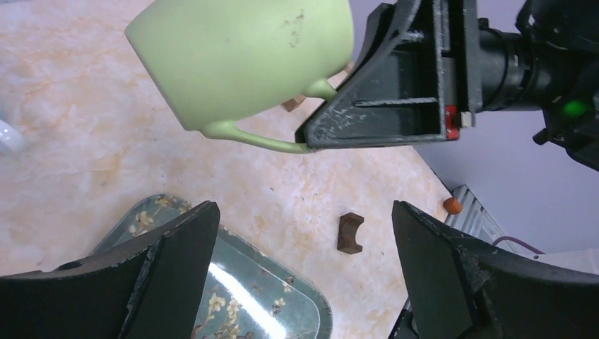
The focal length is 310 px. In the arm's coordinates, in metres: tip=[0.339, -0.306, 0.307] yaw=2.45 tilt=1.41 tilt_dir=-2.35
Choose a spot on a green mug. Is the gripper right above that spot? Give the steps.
Green mug: at (236, 56)
Going straight down, the gripper lands at: (190, 287)
Offset right in the image ≈ -0.048 m (measured parallel to the ground, though from here the point appears right of the landing spot)
Offset up in the image ≈ 0.060 m
Image right, in the arm's axes = (cos(yaw), sin(yaw)) = (cos(2.45), sin(2.45)) = (-0.770, 0.638)
Image up, in the arm's axes = (-sin(yaw), cos(yaw)) = (-0.638, -0.770)
Move = offset right · image right + offset up · image up = -0.048 · (-0.770, 0.638) + 0.060 · (-0.638, -0.770) = (-0.001, -0.077) m
Goal = tip + move = (0.339, -0.306) + (-0.001, -0.077) = (0.338, -0.383) m
Distance to move = √((-0.001)² + (-0.077)²) = 0.077 m
Lined up (within 0.02 m)? 0.077 ≥ 0.02, so no
